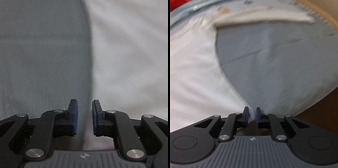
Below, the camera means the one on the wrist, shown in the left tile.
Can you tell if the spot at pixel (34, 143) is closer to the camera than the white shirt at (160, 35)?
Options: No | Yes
Yes
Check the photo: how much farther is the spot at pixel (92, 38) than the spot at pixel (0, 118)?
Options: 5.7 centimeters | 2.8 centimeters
5.7 centimeters
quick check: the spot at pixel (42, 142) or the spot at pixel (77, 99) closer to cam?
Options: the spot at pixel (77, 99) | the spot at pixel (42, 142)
the spot at pixel (42, 142)
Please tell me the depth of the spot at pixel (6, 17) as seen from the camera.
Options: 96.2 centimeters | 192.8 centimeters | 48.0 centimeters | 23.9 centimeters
23.9 centimeters
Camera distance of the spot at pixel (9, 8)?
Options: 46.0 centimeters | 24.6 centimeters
24.6 centimeters
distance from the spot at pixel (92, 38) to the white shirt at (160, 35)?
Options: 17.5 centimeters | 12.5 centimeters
12.5 centimeters
